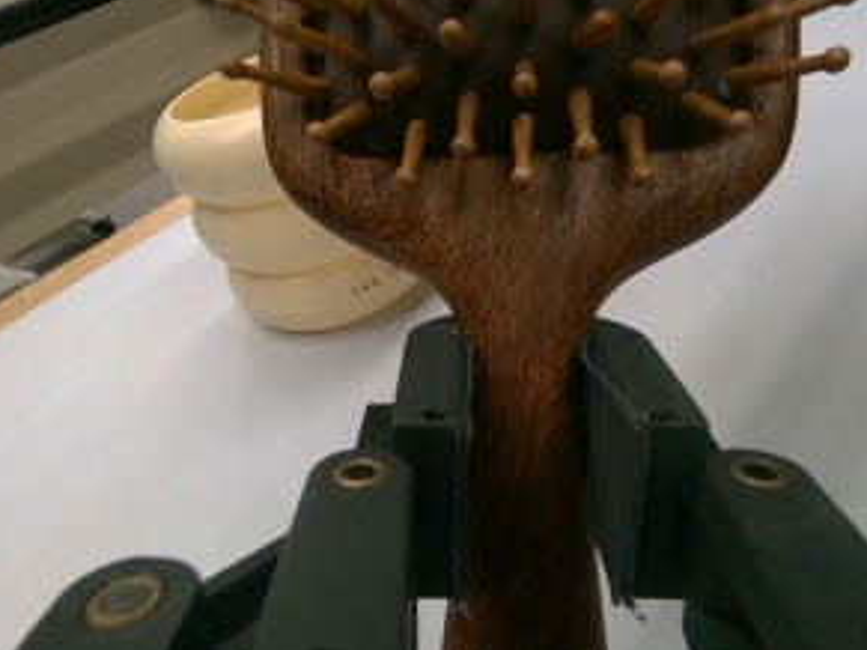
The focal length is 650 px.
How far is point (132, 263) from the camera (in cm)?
39.6
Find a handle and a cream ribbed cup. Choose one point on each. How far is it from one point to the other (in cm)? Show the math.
Handle: pixel (519, 469), depth ~ 8.6 cm
Cream ribbed cup: pixel (272, 237), depth ~ 25.1 cm
Difference in the image plane ~ 9.7 cm
Depth difference = 25.1 - 8.6 = 16.5 cm
Total distance = sqrt(difference in the image plane**2 + depth difference**2) = sqrt(9.7**2 + 16.5**2) = 19.1 cm
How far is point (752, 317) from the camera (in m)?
0.232
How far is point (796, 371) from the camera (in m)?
0.208
